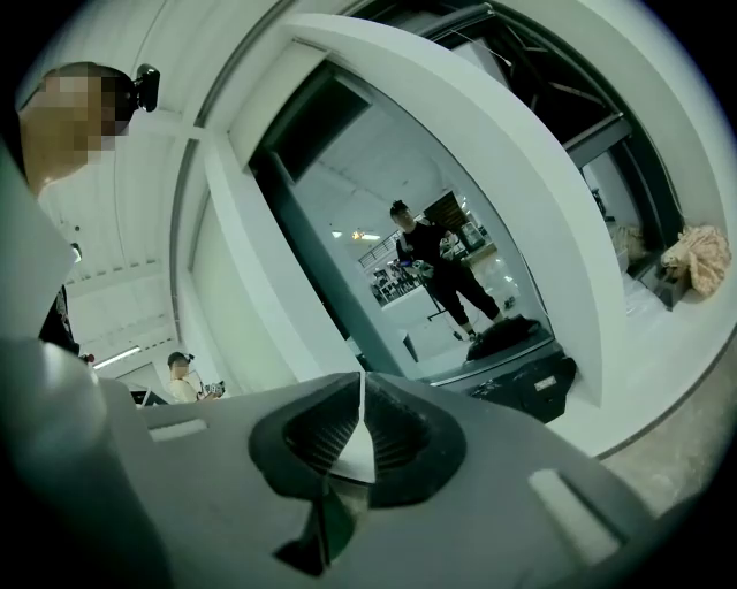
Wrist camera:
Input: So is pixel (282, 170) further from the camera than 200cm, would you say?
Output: no
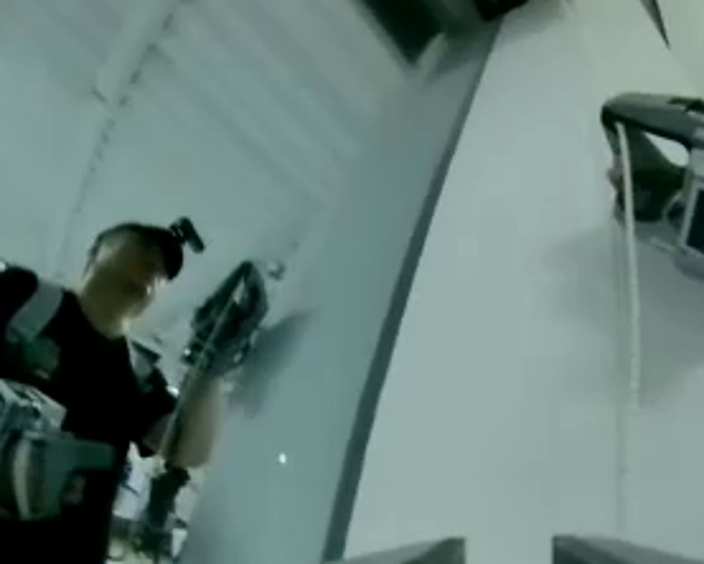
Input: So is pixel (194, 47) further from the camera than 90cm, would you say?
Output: yes
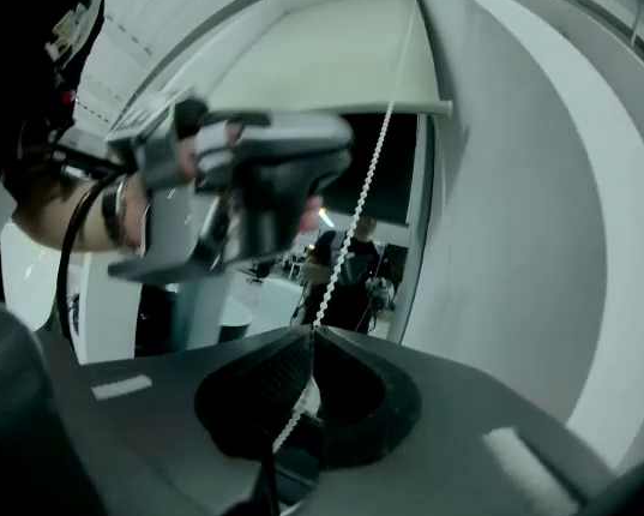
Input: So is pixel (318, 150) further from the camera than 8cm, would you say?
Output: yes
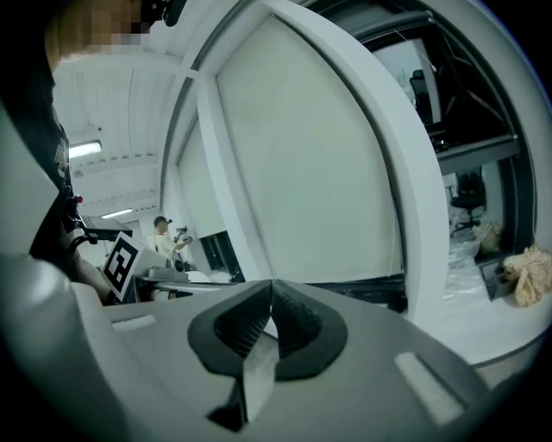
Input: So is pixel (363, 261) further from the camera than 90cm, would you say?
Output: no
